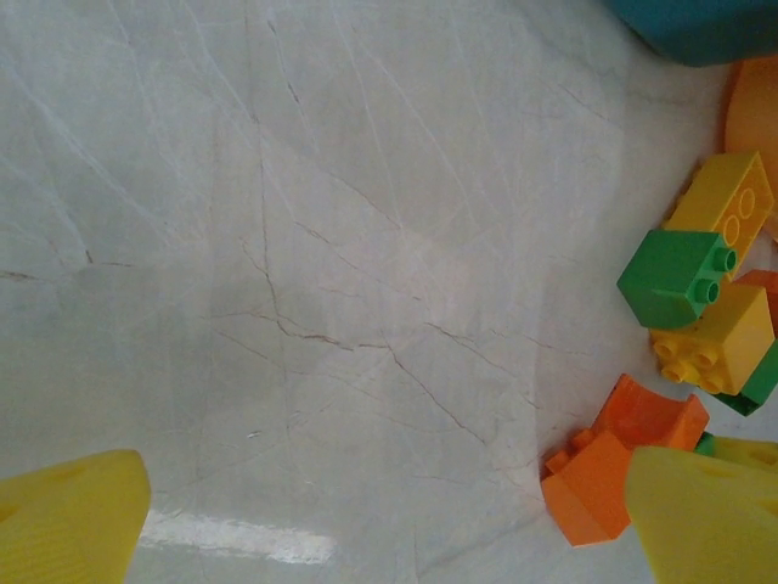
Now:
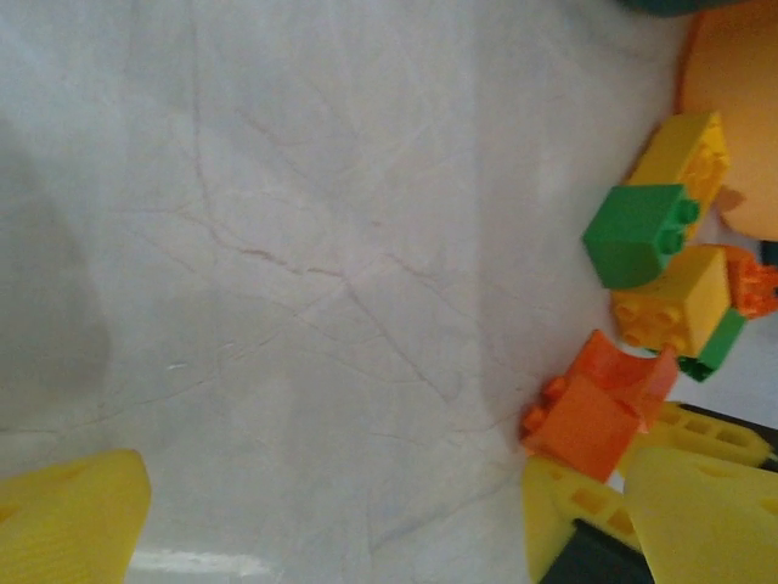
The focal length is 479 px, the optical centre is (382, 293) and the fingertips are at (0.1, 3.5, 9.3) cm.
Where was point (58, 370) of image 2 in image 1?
[167, 445]
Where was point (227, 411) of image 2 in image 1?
[294, 467]
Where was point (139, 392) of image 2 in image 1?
[226, 457]
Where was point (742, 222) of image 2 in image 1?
out of view
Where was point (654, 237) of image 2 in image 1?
[688, 287]
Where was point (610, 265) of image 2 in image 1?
[647, 308]
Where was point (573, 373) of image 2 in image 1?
[599, 423]
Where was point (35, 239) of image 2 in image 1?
[148, 349]
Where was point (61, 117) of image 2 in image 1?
[165, 253]
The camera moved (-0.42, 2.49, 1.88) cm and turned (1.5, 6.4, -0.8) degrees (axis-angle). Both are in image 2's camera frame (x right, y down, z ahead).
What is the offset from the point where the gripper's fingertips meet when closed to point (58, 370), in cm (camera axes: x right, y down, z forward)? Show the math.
In image 1: (167, 445)
Lens distortion: small
Without the rotation = (167, 445) rotated by (-1.5, -6.4, 0.8) degrees = (94, 465)
Shift in y = 465 − 370 = 95 px
Pixels from centre = 465 − 293 = 172 px
Depth = (focal length × move down − pixels from centre × move ahead) / shift = (479 × 2.49 − 172 × 1.88) / 95 = (1192.71 − 323.36) / 95 = 869.35 / 95 = 9.2 cm
Right of the camera = (x − centre x) × depth / focal length = (58 − 382) × 9.2 / 479 = -6.2 cm
Down from the camera = (y − centre y) × depth / focal length = (370 − 293) × 9.2 / 479 = 1.5 cm
Offset = (right, down, depth) − fingertips = (-6.2, 1.5, 9.2) − (0.1, 3.5, 9.3) = (-6.3, -2.0, -0.1) cm
Between the fingers? no
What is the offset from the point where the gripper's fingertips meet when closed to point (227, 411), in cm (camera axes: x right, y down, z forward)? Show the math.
In image 1: (294, 467)
Lens distortion: small
Without the rotation = (294, 467) rotated by (-1.5, -6.4, 0.8) degrees = (233, 485)
Shift in y = 485 − 411 = 74 px
Pixels from centre = 485 − 293 = 192 px
Depth = (focal length × move down − pixels from centre × move ahead) / shift = (479 × 2.49 − 192 × 1.88) / 74 = (1192.71 − 360.96) / 74 = 831.75 / 74 = 11.2 cm
Right of the camera = (x − centre x) × depth / focal length = (227 − 382) × 11.2 / 479 = -3.6 cm
Down from the camera = (y − centre y) × depth / focal length = (411 − 293) × 11.2 / 479 = 2.8 cm
Offset = (right, down, depth) − fingertips = (-3.6, 2.8, 11.2) − (0.1, 3.5, 9.3) = (-3.7, -0.7, 1.9) cm
Between the fingers? no
